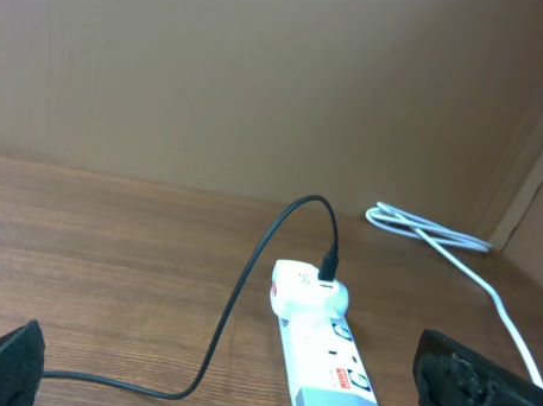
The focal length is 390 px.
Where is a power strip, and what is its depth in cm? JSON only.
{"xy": [327, 376], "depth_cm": 29.7}
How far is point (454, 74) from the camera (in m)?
0.554
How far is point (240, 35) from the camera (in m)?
0.524
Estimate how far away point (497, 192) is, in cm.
63.7
